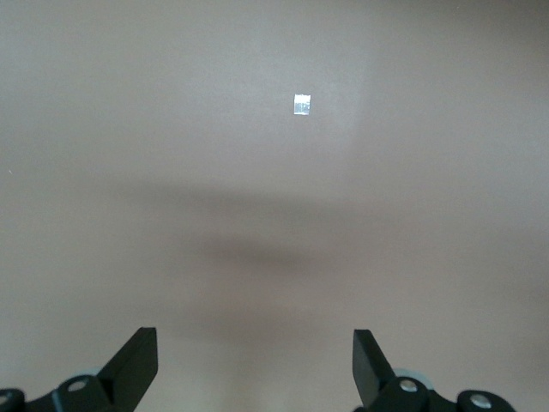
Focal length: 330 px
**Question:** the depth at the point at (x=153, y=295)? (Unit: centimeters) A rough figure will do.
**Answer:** 59

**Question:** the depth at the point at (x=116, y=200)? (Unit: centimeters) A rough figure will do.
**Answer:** 55

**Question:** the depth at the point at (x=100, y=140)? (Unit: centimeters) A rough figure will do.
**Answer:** 53

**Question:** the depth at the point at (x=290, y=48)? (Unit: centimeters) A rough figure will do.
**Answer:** 50

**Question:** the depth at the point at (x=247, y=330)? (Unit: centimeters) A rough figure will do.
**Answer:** 61

